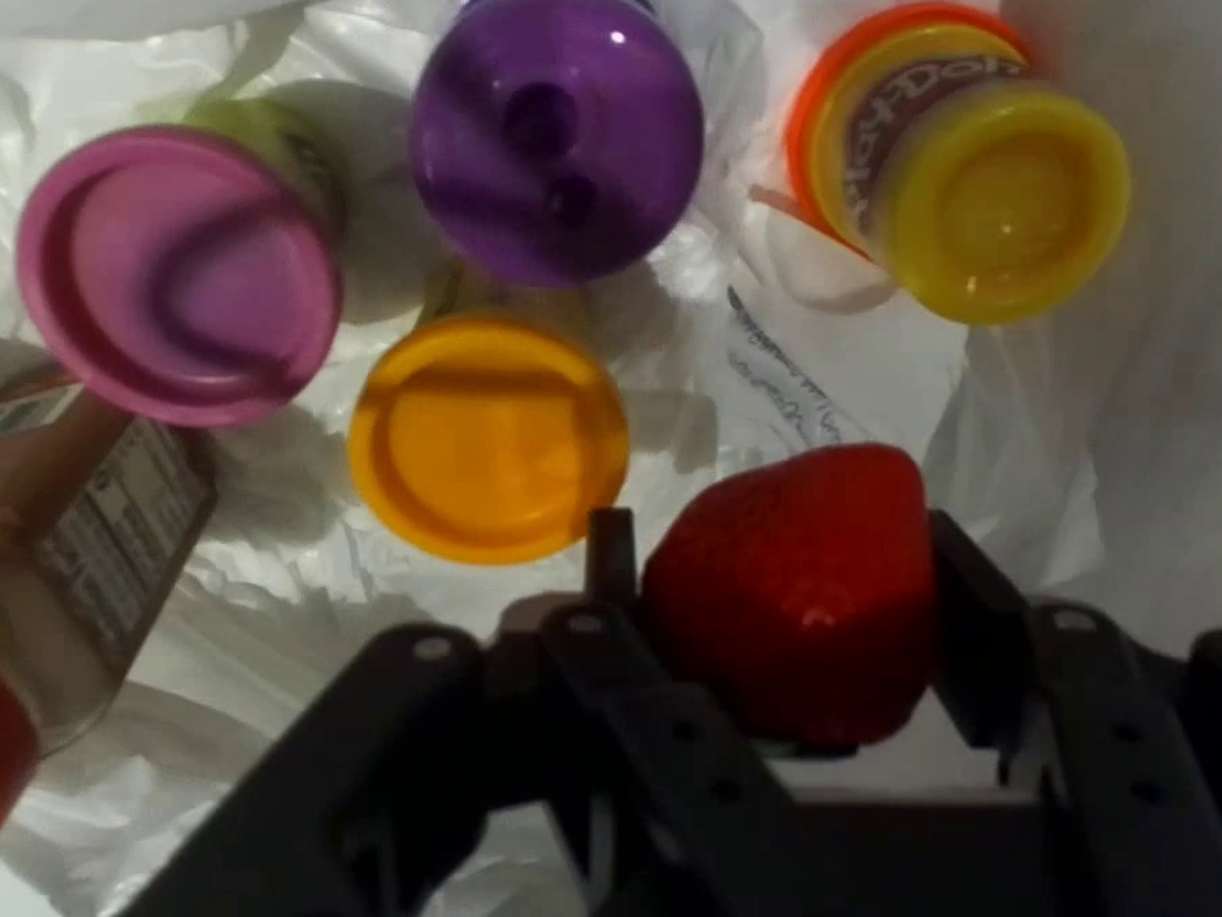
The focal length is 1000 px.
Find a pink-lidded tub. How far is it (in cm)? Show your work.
Location: (179, 280)
Opposite edges: (18, 276), (340, 276)
Apparent span = 340 − 18 = 322 px
Physical span ≈ 5.1 cm
Depth = focal length × physical span ÷ apparent span = 1000 × 5.1 ÷ 322 = 15.8 cm
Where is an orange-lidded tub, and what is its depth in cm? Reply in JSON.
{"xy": [489, 442], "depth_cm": 18.0}
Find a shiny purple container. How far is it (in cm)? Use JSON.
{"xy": [558, 143], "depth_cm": 14.7}
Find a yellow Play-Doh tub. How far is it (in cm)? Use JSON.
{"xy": [1005, 204], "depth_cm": 15.7}
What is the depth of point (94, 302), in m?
0.167
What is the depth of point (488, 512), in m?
0.186
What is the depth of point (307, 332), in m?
0.168
